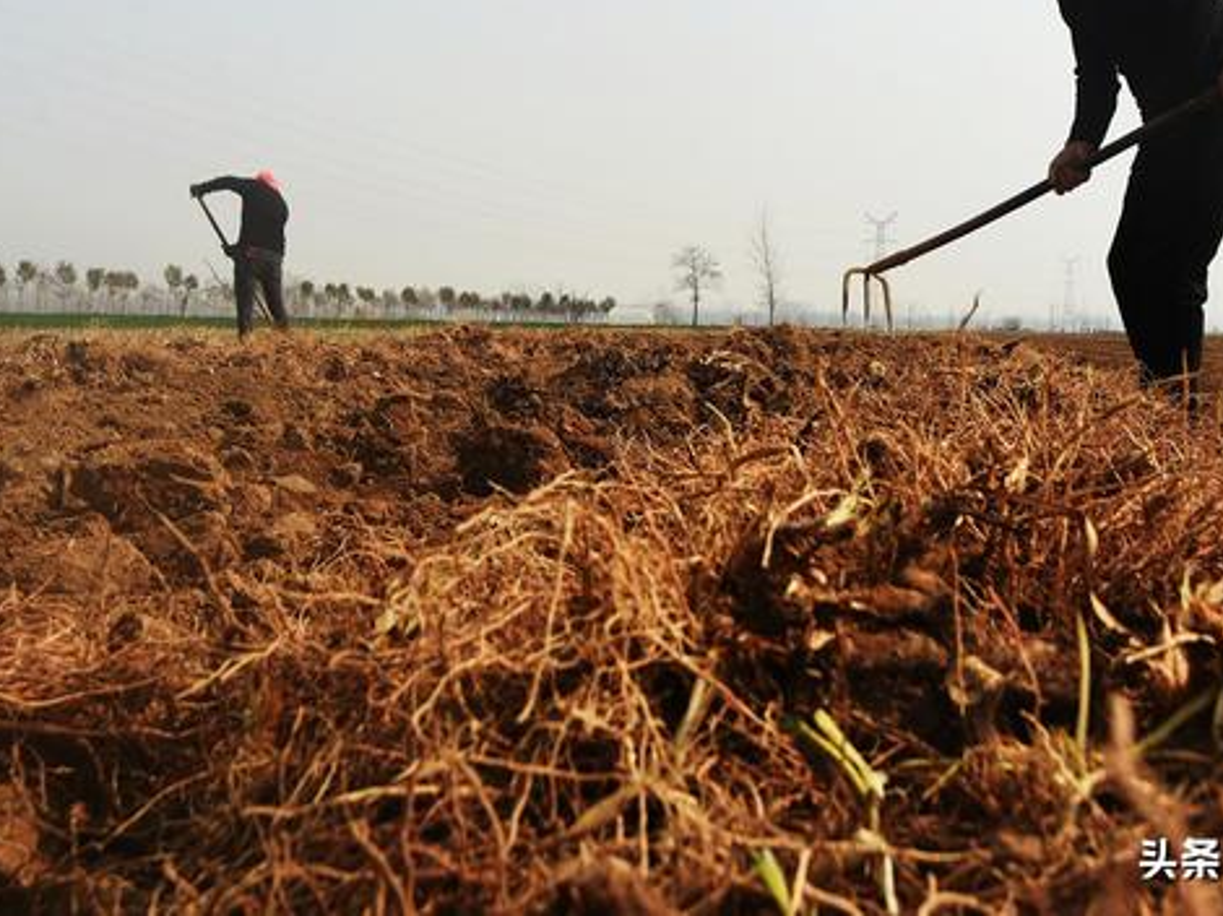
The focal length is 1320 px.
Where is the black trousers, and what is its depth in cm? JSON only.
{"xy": [1180, 235], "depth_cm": 349.7}
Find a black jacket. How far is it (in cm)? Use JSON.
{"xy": [1161, 6], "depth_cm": 356.0}
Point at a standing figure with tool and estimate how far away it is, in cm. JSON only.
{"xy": [1161, 63], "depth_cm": 361.9}
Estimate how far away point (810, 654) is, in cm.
192.9
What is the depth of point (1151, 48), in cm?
363.2
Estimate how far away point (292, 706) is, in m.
1.94
